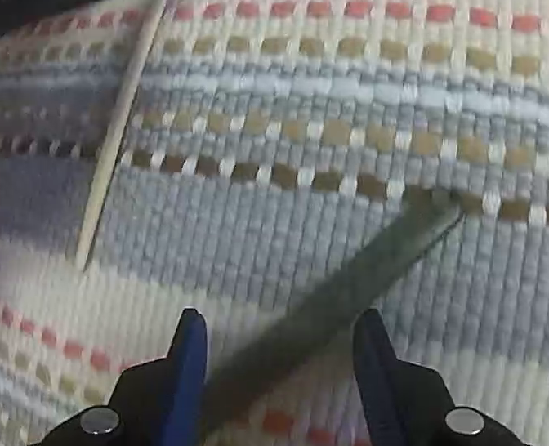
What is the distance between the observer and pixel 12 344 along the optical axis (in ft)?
0.574

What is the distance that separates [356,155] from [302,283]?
0.039 meters

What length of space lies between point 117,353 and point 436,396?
4.31 inches

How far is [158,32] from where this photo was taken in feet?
0.574

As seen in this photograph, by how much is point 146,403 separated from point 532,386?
0.306ft

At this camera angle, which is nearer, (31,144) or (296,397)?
(296,397)

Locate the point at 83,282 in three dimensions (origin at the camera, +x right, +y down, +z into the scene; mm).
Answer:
(-67, 21, 167)

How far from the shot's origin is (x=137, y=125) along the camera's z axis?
0.556ft

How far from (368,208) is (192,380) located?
67mm

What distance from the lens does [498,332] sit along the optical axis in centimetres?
11.8

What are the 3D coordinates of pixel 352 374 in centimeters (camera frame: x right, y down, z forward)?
(2.1, 4.1, 13.0)

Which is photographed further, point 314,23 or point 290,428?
point 314,23

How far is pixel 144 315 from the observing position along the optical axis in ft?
0.510

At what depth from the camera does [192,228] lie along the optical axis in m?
0.154

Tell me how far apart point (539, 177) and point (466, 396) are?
0.199ft

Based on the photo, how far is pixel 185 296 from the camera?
0.496 ft

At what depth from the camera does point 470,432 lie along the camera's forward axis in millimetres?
72

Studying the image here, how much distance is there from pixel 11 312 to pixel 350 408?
0.440ft

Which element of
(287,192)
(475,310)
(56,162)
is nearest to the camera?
(475,310)

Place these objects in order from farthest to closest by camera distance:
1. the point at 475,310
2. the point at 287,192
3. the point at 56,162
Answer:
the point at 56,162, the point at 287,192, the point at 475,310

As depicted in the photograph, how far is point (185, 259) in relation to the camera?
0.504 feet

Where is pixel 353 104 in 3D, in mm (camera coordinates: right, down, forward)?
(23, -35, 143)

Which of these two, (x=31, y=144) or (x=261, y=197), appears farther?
(x=31, y=144)
